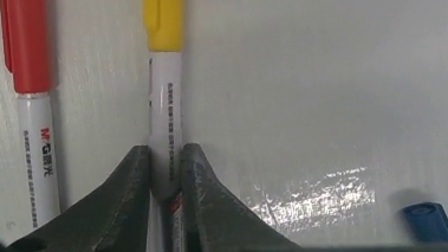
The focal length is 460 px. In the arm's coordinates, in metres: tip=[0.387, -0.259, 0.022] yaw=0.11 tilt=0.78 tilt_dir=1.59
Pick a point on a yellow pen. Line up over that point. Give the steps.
Yellow pen: pixel (165, 25)
Going straight down, the gripper lands at: (166, 153)
Error right in the image: about -0.002 m
Error up in the image: about 0.040 m
Image right, in the arm's axes = (cos(yaw), sin(yaw)) = (cos(0.11), sin(0.11)) = (0.994, 0.110)
Image up, in the arm's axes = (-sin(yaw), cos(yaw)) = (-0.110, 0.994)
Move = error right * image right + error up * image up = -0.002 * (0.994, 0.110) + 0.040 * (-0.110, 0.994) = (-0.006, 0.040) m
Target = tip + move = (0.387, -0.259) + (-0.006, 0.040) = (0.381, -0.219) m
Length of the move = sqrt((-0.006)^2 + 0.040^2) = 0.040 m
Lined up already (within 0.02 m)? 0.040 >= 0.02, so no
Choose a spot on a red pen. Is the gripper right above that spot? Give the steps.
Red pen: pixel (30, 73)
Going straight down, the gripper lands at: (166, 153)
Error right in the image: about -0.041 m
Error up in the image: about 0.026 m
Image right, in the arm's axes = (cos(yaw), sin(yaw)) = (cos(0.11), sin(0.11)) = (0.994, 0.110)
Image up, in the arm's axes = (-sin(yaw), cos(yaw)) = (-0.110, 0.994)
Move = error right * image right + error up * image up = -0.041 * (0.994, 0.110) + 0.026 * (-0.110, 0.994) = (-0.044, 0.021) m
Target = tip + move = (0.387, -0.259) + (-0.044, 0.021) = (0.343, -0.238) m
Length of the move = sqrt((-0.044)^2 + 0.021^2) = 0.049 m
Lined up (within 0.02 m)? 0.049 >= 0.02, so no
